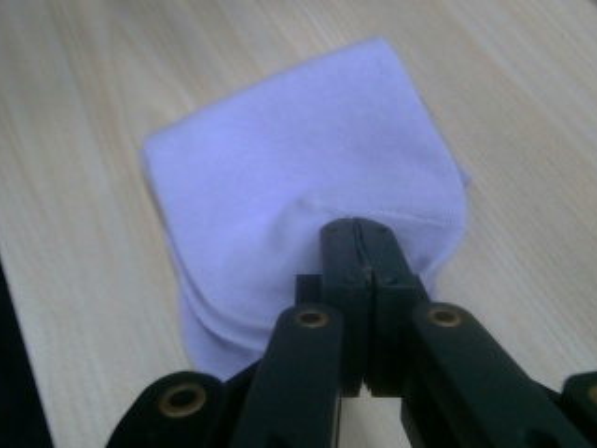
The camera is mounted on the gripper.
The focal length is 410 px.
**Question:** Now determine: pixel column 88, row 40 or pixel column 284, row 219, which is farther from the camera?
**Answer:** Pixel column 88, row 40 lies farther out.

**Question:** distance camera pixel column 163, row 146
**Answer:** Its depth is about 0.120 metres.

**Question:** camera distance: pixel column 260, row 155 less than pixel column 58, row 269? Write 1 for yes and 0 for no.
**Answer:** 1

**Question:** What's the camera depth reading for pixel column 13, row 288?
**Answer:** 0.134 metres or so.

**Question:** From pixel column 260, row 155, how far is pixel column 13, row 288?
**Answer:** About 0.094 metres apart.

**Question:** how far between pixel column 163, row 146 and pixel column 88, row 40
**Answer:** approx 0.086 metres

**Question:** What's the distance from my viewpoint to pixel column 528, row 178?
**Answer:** Roughly 0.137 metres from the viewpoint.

